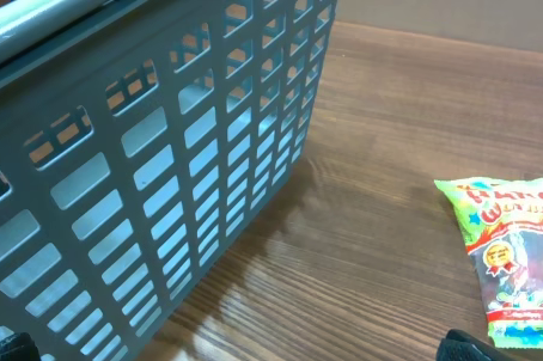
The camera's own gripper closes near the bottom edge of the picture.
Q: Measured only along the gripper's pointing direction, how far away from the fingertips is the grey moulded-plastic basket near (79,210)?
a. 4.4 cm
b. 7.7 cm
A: b
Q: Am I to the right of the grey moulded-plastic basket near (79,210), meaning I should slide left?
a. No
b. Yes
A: b
